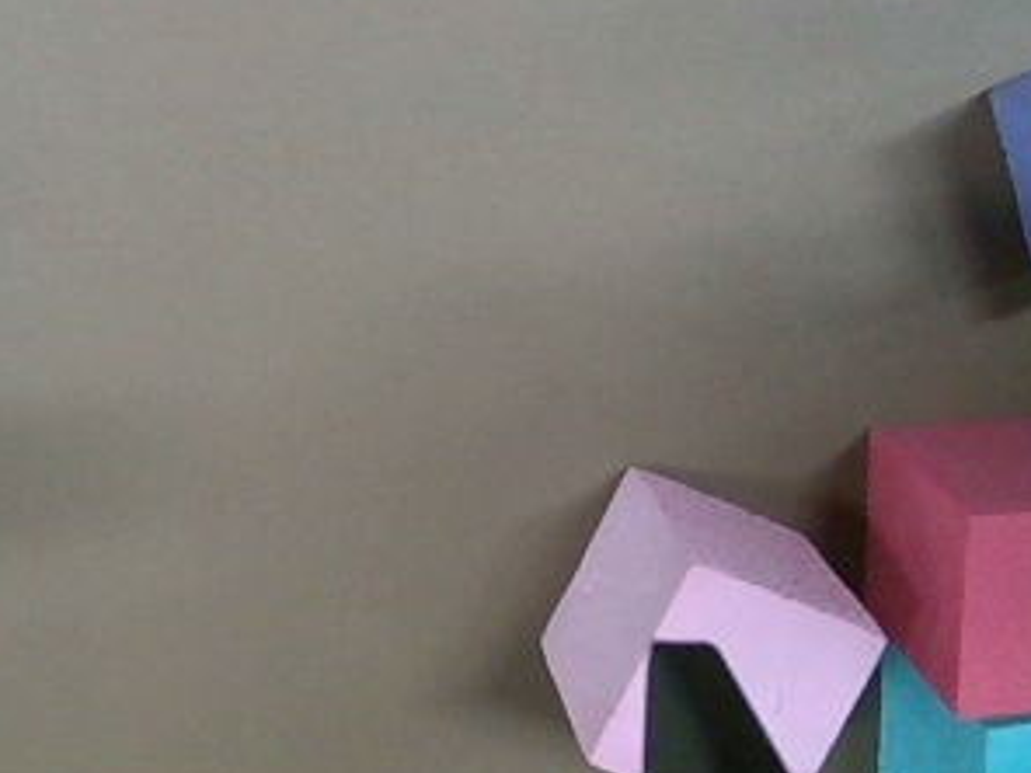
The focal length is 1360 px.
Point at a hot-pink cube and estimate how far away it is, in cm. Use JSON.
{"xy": [1025, 544], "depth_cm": 34.8}
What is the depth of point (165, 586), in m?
0.40
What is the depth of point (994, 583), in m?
0.35
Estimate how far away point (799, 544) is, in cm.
39.5
